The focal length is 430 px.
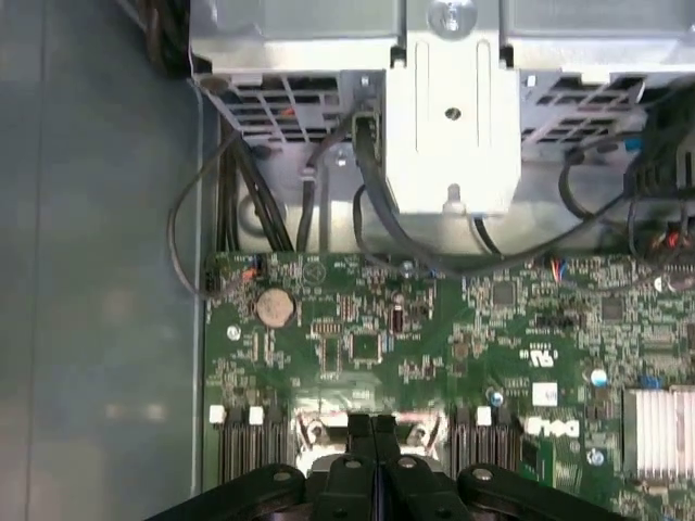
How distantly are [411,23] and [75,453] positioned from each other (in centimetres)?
18.2

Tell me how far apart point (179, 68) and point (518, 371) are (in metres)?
0.224

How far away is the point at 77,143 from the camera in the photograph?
0.414 ft

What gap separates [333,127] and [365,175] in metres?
0.065

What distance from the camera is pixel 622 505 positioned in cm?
22.5

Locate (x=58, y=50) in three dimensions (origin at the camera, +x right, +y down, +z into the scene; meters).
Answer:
(-0.079, -0.059, 0.117)

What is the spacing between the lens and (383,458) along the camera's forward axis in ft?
0.391

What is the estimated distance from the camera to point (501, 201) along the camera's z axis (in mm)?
153

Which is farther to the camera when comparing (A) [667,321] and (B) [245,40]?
(A) [667,321]

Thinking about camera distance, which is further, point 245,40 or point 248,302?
point 248,302

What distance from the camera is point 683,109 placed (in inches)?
6.45

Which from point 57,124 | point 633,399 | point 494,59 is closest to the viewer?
point 57,124

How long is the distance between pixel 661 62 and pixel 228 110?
0.570 feet

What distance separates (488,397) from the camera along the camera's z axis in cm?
22.9

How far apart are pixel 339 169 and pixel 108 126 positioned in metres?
0.132

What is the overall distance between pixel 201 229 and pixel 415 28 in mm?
146

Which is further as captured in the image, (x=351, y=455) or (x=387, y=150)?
(x=387, y=150)

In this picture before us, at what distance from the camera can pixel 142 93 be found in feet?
0.556

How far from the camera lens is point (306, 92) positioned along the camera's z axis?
7.03 inches

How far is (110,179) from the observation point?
0.146m

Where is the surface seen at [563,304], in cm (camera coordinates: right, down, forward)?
(11.7, 2.1, 23.0)

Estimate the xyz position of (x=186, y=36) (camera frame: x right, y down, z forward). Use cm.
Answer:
(-6.3, -9.1, 16.9)

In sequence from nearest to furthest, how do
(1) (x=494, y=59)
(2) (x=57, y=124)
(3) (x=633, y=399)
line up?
(2) (x=57, y=124)
(1) (x=494, y=59)
(3) (x=633, y=399)
